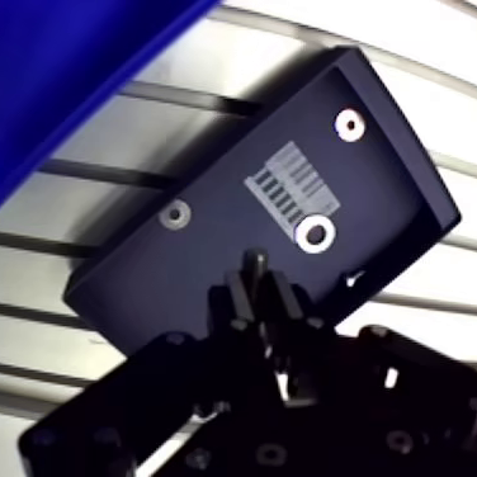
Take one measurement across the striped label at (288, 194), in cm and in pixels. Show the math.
Real size ≈ 3.5 cm
Edge pixels: (269, 211), (317, 172)
Apparent size = √((317 − 269)² + (211 − 172)²) = 62 px
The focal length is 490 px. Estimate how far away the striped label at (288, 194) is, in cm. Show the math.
Depth = focal length × real size ÷ apparent size = 490 × 3.5 ÷ 62 = 27.7 cm
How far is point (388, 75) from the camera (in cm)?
25.2
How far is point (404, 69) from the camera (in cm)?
25.7
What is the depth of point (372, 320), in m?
0.32
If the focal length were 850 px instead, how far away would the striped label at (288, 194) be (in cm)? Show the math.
Depth = focal length × real size ÷ apparent size = 850 × 3.5 ÷ 62 = 48.0 cm
